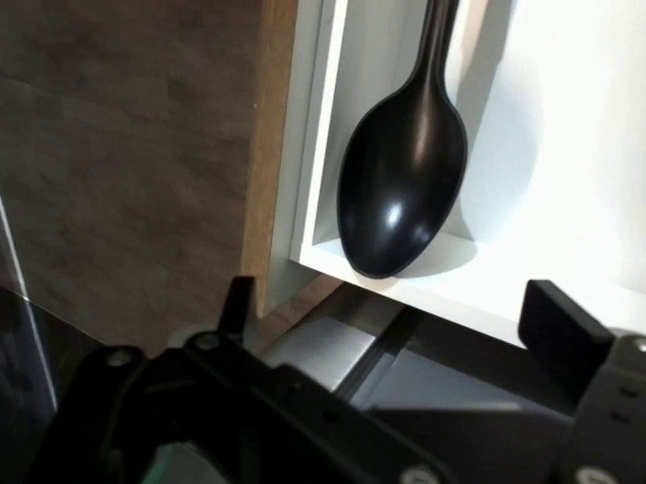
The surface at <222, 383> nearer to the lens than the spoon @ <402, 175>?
yes
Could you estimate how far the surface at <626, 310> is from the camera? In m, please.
roughly 0.278 meters
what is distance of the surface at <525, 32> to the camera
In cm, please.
roughly 27.5 centimeters
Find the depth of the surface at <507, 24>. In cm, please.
roughly 27.8 centimeters
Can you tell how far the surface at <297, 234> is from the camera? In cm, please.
roughly 28.6 centimeters
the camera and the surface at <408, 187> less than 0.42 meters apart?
yes
